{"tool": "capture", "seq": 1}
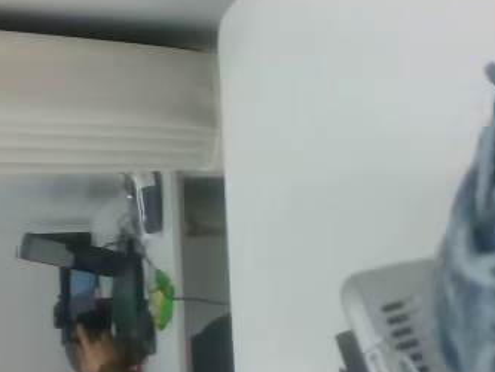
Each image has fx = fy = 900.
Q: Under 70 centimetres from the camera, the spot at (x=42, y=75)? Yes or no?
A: no
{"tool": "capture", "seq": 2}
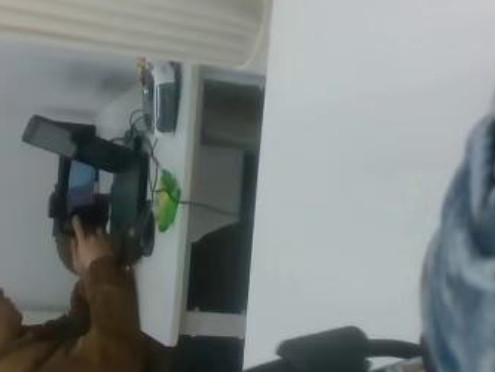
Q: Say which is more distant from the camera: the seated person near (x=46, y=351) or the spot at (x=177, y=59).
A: the seated person near (x=46, y=351)
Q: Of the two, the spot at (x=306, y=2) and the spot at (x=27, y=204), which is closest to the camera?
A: the spot at (x=306, y=2)
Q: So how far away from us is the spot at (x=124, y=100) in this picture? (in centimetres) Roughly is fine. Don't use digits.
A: two hundred thirty-eight centimetres
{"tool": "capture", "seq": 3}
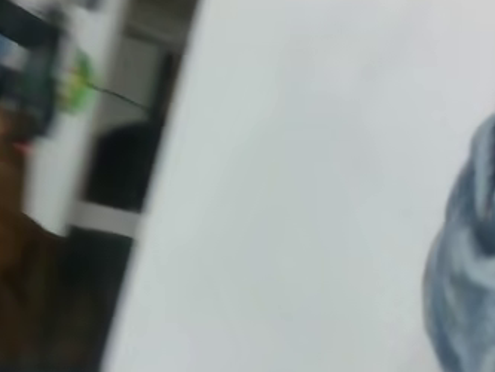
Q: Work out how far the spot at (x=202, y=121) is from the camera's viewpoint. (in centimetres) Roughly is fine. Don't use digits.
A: seventy-nine centimetres
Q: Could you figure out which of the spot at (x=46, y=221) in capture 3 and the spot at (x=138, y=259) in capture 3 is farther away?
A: the spot at (x=46, y=221) in capture 3
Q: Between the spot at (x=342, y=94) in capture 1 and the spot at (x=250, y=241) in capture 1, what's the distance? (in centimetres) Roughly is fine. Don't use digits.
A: twenty-six centimetres
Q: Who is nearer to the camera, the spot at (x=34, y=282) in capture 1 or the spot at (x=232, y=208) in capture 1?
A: the spot at (x=232, y=208) in capture 1
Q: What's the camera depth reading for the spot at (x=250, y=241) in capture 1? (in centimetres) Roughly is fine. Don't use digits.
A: eighty-nine centimetres
